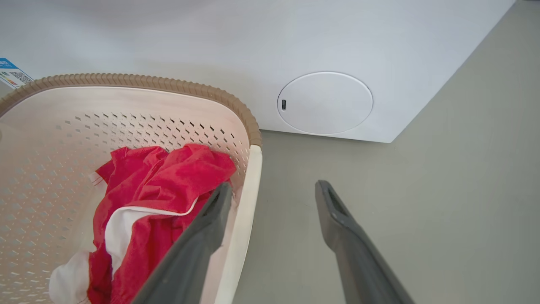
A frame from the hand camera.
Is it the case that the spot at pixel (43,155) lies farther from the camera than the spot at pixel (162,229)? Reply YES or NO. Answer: YES.
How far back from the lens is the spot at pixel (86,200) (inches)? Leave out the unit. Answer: 11.2
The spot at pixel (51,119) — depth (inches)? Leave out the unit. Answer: 9.1
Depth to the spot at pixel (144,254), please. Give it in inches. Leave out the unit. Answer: 7.0
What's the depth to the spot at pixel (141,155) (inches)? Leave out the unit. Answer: 11.2
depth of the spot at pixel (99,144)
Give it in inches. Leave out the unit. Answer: 11.1
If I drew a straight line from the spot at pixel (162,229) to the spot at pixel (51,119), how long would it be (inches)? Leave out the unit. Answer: 7.7
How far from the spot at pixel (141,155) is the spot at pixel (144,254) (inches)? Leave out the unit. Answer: 6.1
